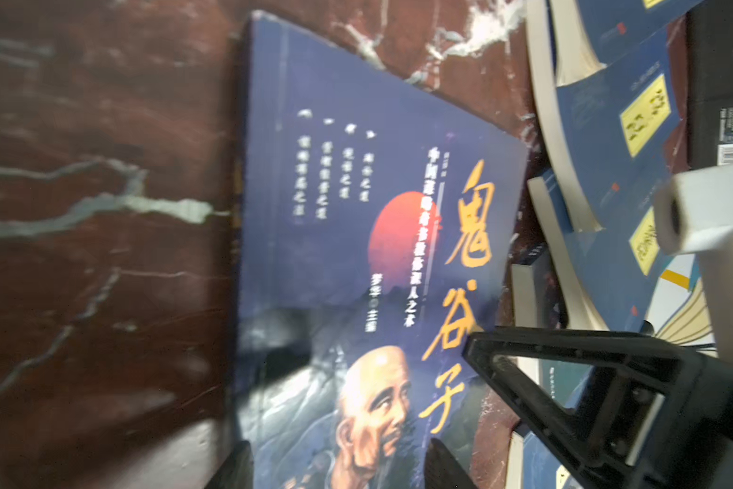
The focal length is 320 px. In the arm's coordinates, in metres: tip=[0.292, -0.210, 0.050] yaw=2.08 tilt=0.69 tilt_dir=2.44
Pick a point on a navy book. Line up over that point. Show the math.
Navy book: at (384, 182)
Spot straight below the gripper: (303, 414)
Gap right in the picture: about 0.036 m
Gap up in the picture: about 0.075 m
Picture right, in the arm's axes = (cos(yaw), sin(yaw)) = (cos(2.08), sin(2.08)) = (-0.487, 0.873)
Picture up, in the arm's axes = (-sin(yaw), cos(yaw)) = (-0.873, -0.487)
Move = gap right * picture right + gap up * picture up = 0.036 * (-0.487, 0.873) + 0.075 * (-0.873, -0.487) = (-0.083, -0.005) m
New position = tip + move = (0.292, -0.210) + (-0.083, -0.005) = (0.209, -0.215) m
Length of the move = sqrt((-0.083)^2 + (-0.005)^2) = 0.083 m
Already lined up (within 0.02 m)? 0.083 >= 0.02, so no
